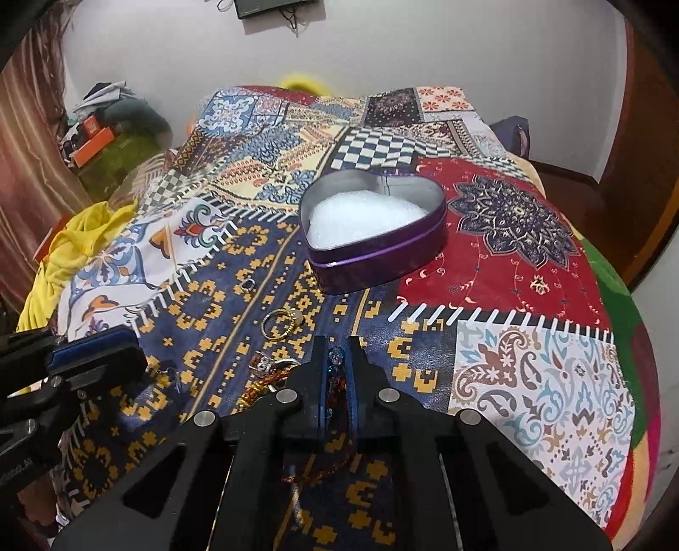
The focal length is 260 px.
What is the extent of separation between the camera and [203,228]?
0.222 meters

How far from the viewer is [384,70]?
97.1 centimetres

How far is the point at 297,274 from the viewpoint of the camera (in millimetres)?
177

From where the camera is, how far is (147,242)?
0.190 metres

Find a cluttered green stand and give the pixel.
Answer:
(110,148)

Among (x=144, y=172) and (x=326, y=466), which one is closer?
(x=326, y=466)

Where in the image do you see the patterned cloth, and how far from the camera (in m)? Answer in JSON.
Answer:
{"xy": [531, 382], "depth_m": 0.088}

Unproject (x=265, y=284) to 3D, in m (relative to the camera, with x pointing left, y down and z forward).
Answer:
(0.045, 0.002, 0.176)

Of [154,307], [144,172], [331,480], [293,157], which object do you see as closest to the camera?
[331,480]

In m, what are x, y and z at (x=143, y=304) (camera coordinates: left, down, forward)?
(0.135, 0.018, 0.153)

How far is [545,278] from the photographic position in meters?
0.125

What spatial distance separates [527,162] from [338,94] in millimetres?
1118

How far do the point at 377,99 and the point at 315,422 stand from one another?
0.752m

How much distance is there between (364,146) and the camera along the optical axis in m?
0.274

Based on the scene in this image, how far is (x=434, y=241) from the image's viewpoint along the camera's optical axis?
0.489ft

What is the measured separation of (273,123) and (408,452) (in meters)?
0.601

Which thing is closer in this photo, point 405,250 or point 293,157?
point 405,250

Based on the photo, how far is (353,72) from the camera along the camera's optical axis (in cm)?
100.1

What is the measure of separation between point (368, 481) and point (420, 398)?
0.144 feet

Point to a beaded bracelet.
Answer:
[336,367]
